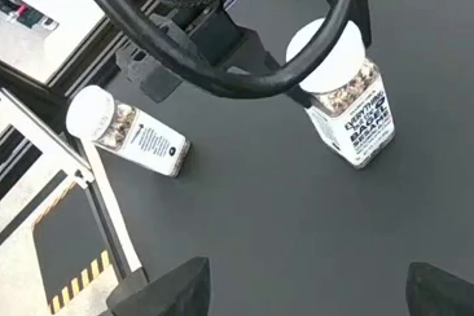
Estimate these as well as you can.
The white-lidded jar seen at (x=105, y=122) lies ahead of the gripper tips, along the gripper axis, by 24.5 centimeters.
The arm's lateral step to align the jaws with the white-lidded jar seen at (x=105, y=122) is 14.6 centimeters left.
